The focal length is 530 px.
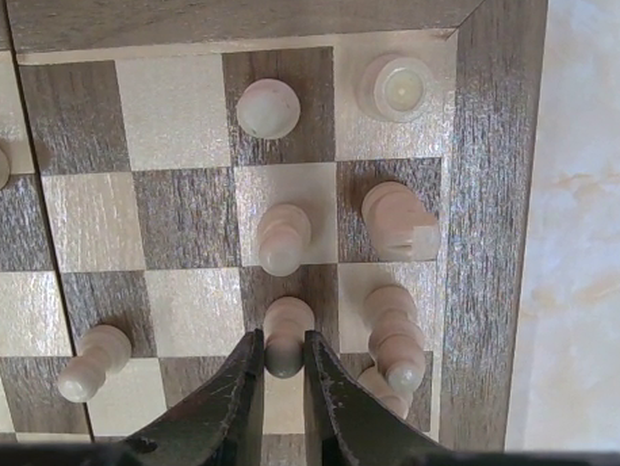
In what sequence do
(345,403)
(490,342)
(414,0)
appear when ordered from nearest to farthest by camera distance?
1. (345,403)
2. (414,0)
3. (490,342)

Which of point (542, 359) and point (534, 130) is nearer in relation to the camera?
point (534, 130)

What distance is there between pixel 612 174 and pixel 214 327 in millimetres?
139

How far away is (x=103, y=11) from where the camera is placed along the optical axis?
0.145 metres

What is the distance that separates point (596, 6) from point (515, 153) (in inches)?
2.16

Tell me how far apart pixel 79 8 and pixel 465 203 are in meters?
0.120

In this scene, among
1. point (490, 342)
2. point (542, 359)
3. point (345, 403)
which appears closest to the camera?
point (345, 403)

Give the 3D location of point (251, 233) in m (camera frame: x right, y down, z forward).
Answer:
(-0.018, 0.000, 0.160)

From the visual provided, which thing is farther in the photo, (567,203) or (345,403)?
(567,203)

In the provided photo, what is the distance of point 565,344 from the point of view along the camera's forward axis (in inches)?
7.62

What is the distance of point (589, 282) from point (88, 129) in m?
0.172

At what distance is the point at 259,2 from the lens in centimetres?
14.3

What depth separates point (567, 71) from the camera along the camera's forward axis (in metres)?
0.169

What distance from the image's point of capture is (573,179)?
0.178 metres

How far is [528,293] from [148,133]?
0.454 ft

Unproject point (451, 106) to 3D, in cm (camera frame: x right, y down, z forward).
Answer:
(3.9, -3.4, 14.9)

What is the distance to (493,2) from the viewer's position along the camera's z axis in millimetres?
142

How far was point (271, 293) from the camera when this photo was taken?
0.165 m

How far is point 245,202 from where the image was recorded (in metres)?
0.158

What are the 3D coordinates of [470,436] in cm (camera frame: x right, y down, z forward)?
(5.5, 7.0, 17.7)

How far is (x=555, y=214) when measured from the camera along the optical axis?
0.181 m

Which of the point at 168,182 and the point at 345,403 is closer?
the point at 345,403

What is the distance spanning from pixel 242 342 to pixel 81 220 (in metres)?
0.069
